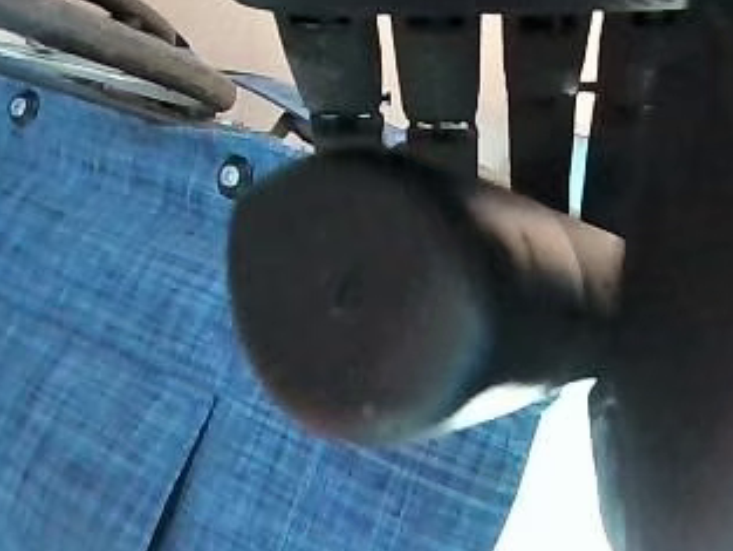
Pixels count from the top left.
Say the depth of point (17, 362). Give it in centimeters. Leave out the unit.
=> 29.9
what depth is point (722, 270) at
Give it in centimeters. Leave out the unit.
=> 5.1
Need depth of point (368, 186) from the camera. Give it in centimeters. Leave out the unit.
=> 7.4
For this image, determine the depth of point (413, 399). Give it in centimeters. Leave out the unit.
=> 7.1
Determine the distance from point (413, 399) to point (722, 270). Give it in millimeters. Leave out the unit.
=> 33
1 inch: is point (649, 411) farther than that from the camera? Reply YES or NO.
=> YES
